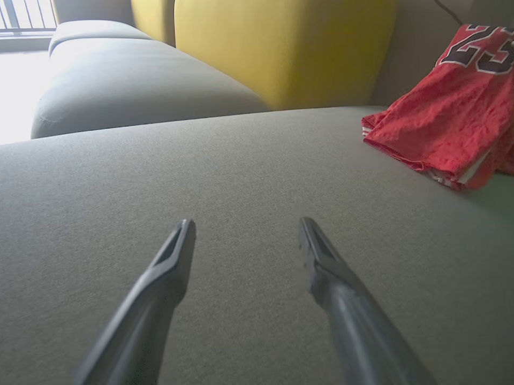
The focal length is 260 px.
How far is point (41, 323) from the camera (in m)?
0.158
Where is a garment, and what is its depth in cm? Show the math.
Location: (460, 117)
Opposite edges: (429, 171), (510, 28)
Apparent span = sqrt((510 - 429)**2 + (171 - 28)**2) = 164 px
True span ~ 20.7 cm
Distance from the camera = focal length * true span / apparent span = 260 * 20.7 / 164 = 32.8 cm
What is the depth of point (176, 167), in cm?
30.3
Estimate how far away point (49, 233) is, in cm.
21.2
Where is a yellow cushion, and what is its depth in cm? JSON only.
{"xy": [277, 48], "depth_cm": 72.1}
